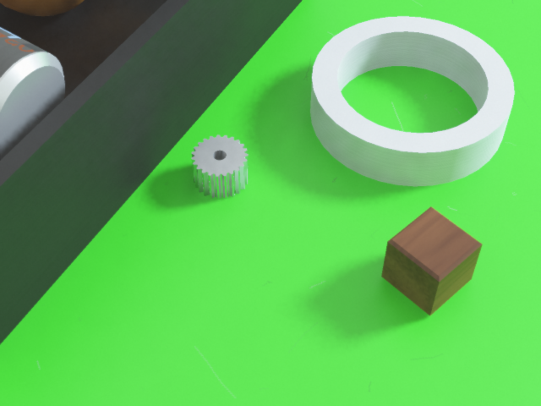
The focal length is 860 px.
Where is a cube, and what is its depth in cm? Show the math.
Position in the image: (430, 260)
Endpoints: (402, 293), (457, 226)
Size in the image = √((457 − 402)² + (293 − 226)²) = 87 px
Actual size ≈ 3.8 cm
Distance = focal length × actual size ÷ size in the image = 860 × 3.8 ÷ 87 = 37.6 cm
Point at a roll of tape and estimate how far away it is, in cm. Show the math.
Position in the image: (406, 149)
Endpoints: (312, 85), (508, 117)
Size in the image = √((508 − 312)² + (117 − 85)²) = 199 px
Actual size ≈ 9.7 cm
Distance = focal length × actual size ÷ size in the image = 860 × 9.7 ÷ 199 = 41.9 cm
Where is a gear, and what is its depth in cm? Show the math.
Position in the image: (220, 167)
Endpoints: (217, 136), (223, 196)
Size in the image = √((223 − 217)² + (196 − 136)²) = 60 px
Actual size ≈ 2.9 cm
Distance = focal length × actual size ÷ size in the image = 860 × 2.9 ÷ 60 = 41.6 cm
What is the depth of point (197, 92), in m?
0.438
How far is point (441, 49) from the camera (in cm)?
46.2
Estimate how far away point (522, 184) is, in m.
0.422
